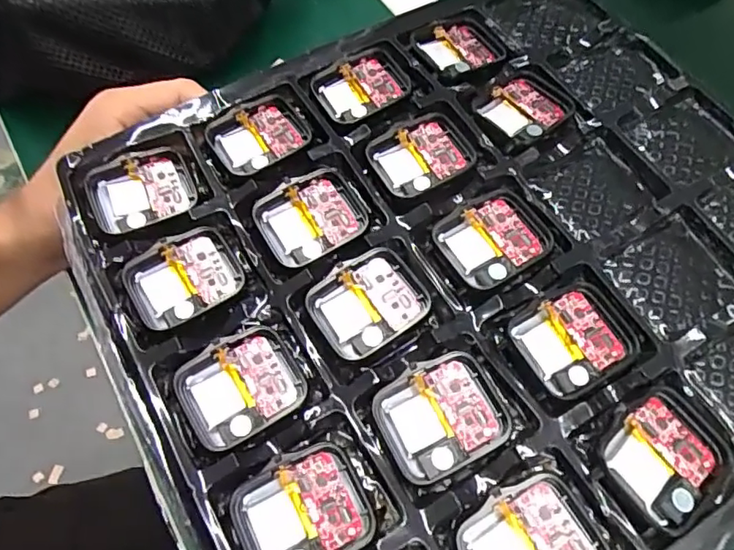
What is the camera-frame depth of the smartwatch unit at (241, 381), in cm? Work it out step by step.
Edge pixels: (186, 417), (292, 354)
Real size parallel to the image plane ≈ 4.6 cm
Size in pixels = √((292 - 186)² + (417 - 354)²) = 123 px
Focal length ≈ 580 px
Distance from the camera = focal length · real size / size in pixels = 580 · 4.6 / 123 = 21.7 cm
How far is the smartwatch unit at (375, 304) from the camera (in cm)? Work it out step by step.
Edge pixels: (322, 334), (412, 272)
Real size parallel to the image plane ≈ 4.3 cm
Size in pixels = √((412 - 322)² + (334 - 272)²) = 109 px
Distance from the camera = focal length · real size / size in pixels = 580 · 4.3 / 109 = 22.9 cm
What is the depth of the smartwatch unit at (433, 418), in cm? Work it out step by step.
Edge pixels: (387, 446), (495, 384)
Real size parallel to the image plane ≈ 4.4 cm
Size in pixels = √((495 - 387)² + (446 - 384)²) = 125 px
Distance from the camera = focal length · real size / size in pixels = 580 · 4.4 / 125 = 20.4 cm
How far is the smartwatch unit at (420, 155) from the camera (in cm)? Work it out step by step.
Edge pixels: (381, 180), (457, 127)
Real size parallel to the image plane ≈ 4.2 cm
Size in pixels = √((457 - 381)² + (180 - 127)²) = 93 px
Distance from the camera = focal length · real size / size in pixels = 580 · 4.2 / 93 = 26.2 cm
